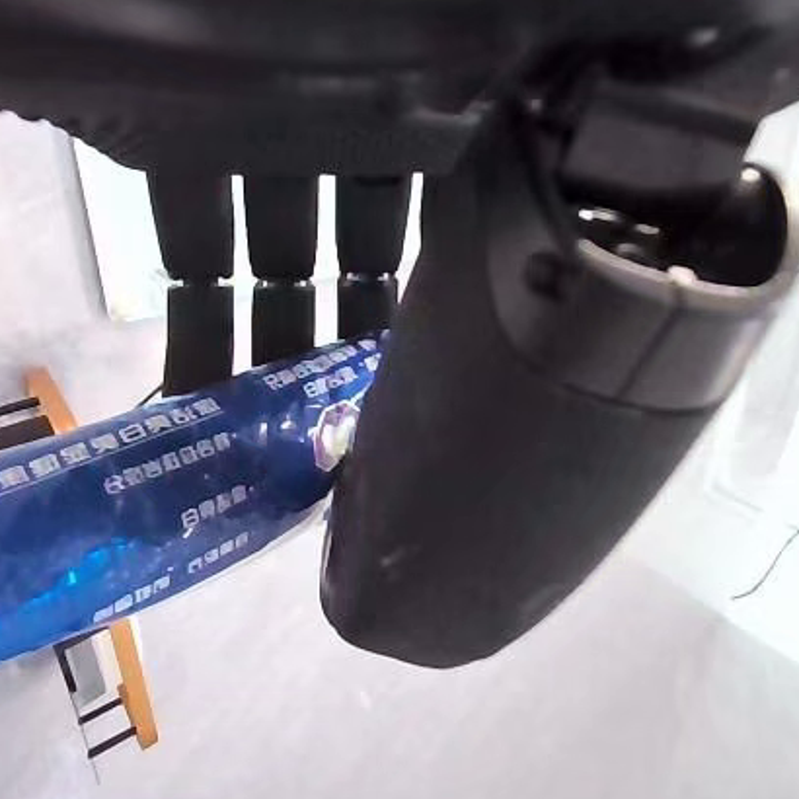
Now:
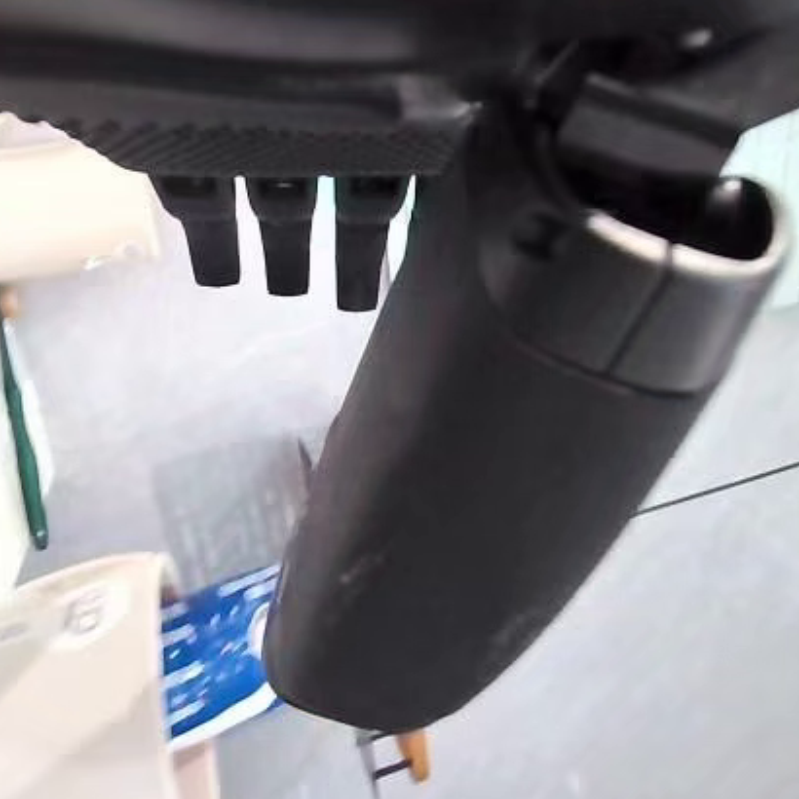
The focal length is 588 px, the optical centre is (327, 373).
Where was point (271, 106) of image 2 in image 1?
on the gripper
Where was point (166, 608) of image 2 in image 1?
moved
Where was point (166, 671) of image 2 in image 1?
moved
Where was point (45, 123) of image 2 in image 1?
on the gripper
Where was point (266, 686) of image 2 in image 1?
moved
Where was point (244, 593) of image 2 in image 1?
moved
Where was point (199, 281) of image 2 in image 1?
moved
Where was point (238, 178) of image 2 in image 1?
on the gripper
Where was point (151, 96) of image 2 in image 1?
on the gripper
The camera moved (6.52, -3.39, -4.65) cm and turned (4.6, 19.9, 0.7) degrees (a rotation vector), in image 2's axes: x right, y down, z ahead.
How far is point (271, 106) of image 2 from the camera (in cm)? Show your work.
In image 1: it moves with the camera, so can't triangulate
Estimated depth ≈ 5.3 cm
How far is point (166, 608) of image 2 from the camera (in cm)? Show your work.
In image 1: it moved, so can't triangulate
Estimated depth ≈ 7.1 cm
